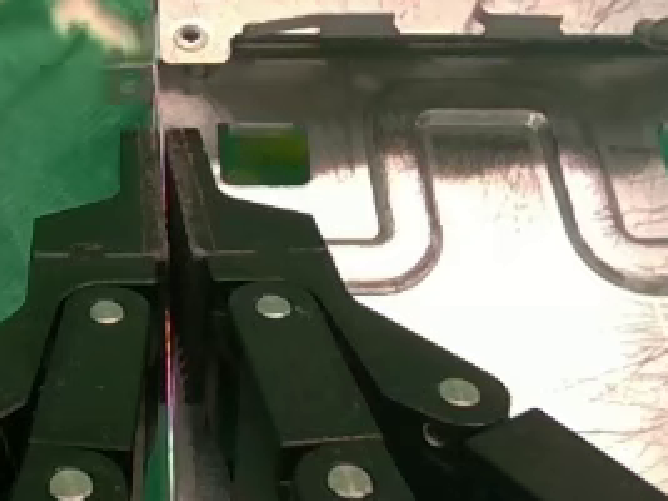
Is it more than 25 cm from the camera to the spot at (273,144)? nope
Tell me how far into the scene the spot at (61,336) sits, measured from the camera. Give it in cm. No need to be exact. Depth: 11 cm.
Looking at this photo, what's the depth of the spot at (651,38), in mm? About 187 mm from the camera.
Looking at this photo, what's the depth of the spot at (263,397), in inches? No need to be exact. About 4 in.
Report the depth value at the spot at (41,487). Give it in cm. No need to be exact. That's 9 cm.
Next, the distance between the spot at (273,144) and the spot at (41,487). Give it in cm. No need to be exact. Close to 10 cm.
